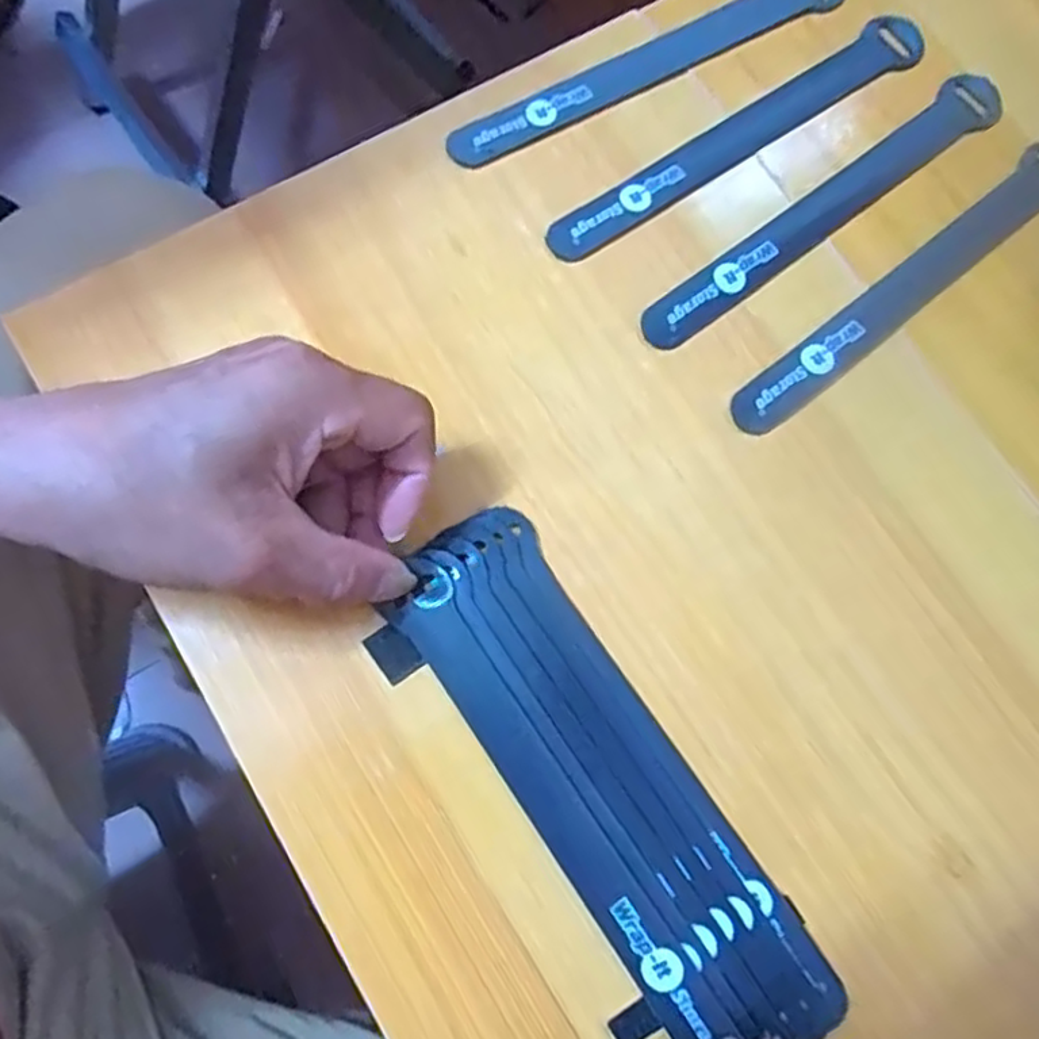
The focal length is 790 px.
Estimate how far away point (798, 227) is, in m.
0.331
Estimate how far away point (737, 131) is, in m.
0.340
